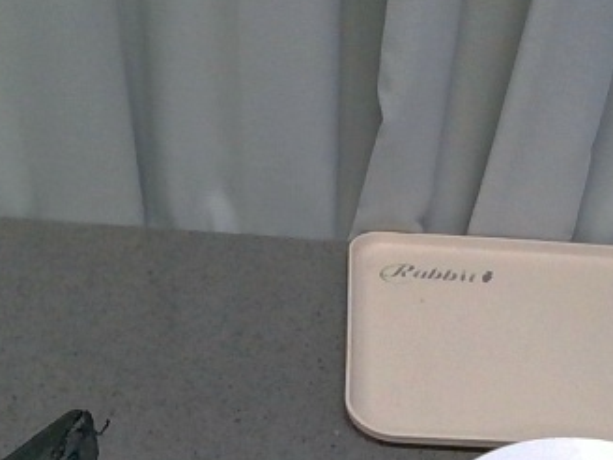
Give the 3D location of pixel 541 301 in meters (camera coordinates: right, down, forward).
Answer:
(0.201, 0.062, 0.630)

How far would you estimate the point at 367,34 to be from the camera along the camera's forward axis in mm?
622

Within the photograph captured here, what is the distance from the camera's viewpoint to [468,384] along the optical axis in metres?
0.53

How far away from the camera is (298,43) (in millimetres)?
616

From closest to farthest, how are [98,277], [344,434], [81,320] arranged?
[344,434] < [81,320] < [98,277]

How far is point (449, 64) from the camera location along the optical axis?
24.11 inches

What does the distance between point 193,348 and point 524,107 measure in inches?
12.94

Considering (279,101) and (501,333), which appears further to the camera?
(279,101)

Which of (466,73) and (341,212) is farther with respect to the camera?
(341,212)

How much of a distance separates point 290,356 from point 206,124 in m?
0.23

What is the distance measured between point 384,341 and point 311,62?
0.768ft

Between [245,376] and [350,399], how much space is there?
8.1cm

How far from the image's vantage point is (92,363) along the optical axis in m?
0.54

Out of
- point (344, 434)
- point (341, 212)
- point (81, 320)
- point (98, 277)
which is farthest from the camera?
point (341, 212)

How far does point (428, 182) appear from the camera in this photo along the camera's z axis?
0.66m

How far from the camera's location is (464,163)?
0.66 m

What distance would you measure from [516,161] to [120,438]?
0.40 metres

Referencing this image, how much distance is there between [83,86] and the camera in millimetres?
654

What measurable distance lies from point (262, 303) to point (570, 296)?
0.882 ft

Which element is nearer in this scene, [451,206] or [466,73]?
[466,73]

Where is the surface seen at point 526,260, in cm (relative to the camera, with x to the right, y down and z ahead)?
(20.4, 2.9, 68.8)

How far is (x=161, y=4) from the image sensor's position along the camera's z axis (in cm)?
61.6

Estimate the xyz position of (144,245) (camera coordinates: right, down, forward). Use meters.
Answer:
(-0.147, 0.015, 0.688)
